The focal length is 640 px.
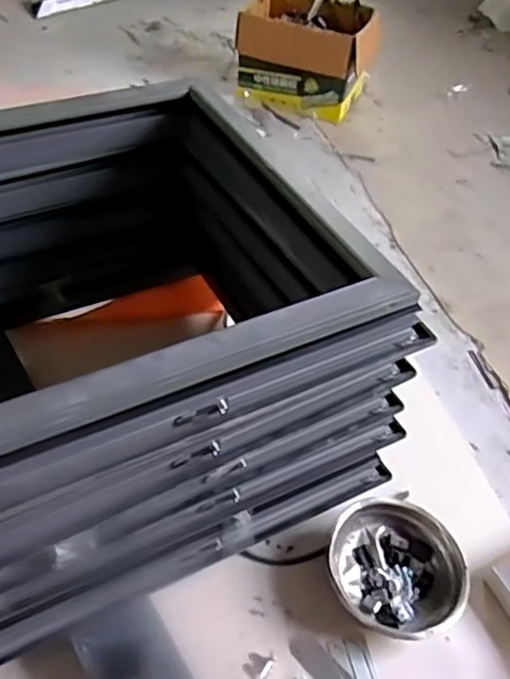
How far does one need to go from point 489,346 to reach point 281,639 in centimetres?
70.7

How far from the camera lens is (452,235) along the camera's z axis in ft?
4.977

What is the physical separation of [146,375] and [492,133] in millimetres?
1629

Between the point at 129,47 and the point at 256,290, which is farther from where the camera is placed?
the point at 129,47

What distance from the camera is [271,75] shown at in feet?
5.853

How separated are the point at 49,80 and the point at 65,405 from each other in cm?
153.5

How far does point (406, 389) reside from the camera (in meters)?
1.185

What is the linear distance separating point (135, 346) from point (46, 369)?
0.168 meters

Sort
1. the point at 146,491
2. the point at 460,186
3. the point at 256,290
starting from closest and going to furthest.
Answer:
1. the point at 146,491
2. the point at 256,290
3. the point at 460,186

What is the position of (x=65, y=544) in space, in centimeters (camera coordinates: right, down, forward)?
(-19.0, 20.6, 65.1)

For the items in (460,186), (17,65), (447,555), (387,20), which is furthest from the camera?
(387,20)

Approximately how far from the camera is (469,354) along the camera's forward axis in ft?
4.093

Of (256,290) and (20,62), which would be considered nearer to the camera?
(256,290)

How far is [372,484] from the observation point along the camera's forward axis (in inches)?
37.26

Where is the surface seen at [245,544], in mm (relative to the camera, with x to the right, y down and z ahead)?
(-13, 270, 854)

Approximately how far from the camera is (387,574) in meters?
0.903

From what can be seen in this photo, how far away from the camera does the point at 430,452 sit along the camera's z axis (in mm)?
1101

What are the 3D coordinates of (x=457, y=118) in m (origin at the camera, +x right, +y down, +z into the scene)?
(0.603, -0.659, 1.908)

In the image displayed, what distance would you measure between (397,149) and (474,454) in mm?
974

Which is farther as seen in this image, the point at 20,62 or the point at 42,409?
the point at 20,62

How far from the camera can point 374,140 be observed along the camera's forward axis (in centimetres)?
176.8

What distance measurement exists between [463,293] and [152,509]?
0.889 m

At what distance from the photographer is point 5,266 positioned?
103.0cm
